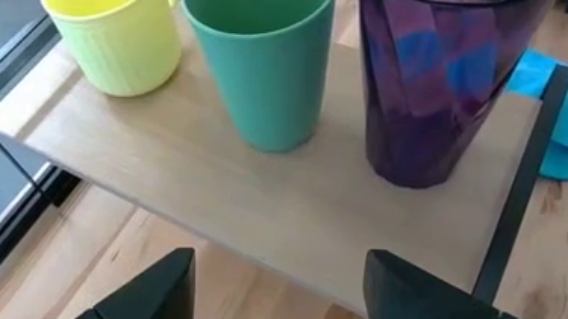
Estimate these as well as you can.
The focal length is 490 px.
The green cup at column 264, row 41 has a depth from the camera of 0.251 m.
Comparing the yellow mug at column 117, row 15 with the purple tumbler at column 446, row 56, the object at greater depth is the yellow mug.
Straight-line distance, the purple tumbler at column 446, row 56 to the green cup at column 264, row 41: 0.086 m.
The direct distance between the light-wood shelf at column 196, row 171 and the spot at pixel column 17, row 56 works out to 0.210 m.
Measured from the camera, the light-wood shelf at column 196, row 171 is 0.354 m away.
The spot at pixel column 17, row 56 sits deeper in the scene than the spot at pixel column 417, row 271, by 0.325 m.
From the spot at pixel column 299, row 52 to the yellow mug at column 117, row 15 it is 0.139 m.
